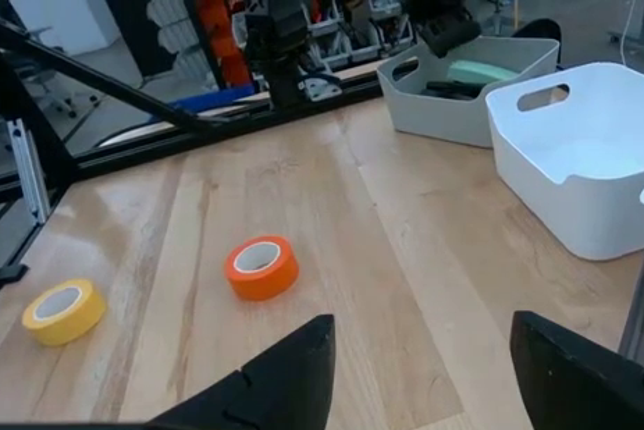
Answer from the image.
Prompt: Which direction, left or right, is a sideways-moving arm going if it passes over the yellow roll at pixel (63, 313) before the orange tape roll at pixel (260, 269)?
Response: right

Prompt: If a card slides sideways across the lens and the yellow roll at pixel (63, 313) is still visible after the orange tape roll at pixel (260, 269) is hidden, which side did the card come from, right or left?
Response: right

